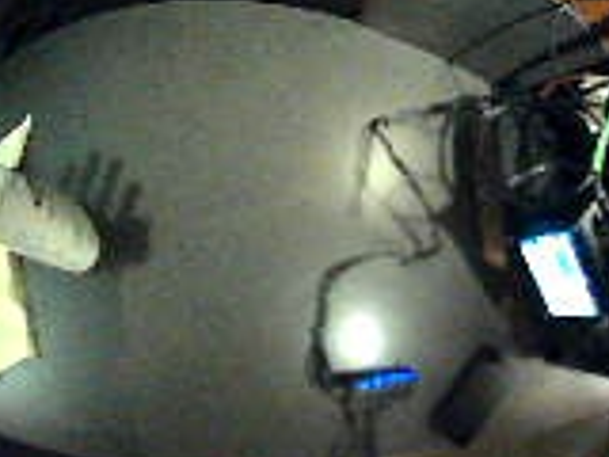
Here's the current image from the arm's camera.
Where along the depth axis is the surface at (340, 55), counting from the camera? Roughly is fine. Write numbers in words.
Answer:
forty-one centimetres
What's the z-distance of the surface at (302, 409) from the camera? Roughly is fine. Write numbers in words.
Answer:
thirty centimetres
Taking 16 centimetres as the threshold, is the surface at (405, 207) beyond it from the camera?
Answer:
yes
